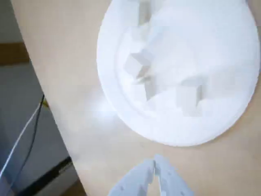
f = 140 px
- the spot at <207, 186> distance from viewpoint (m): 0.20
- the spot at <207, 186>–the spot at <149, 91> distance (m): 0.16
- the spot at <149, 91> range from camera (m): 0.19
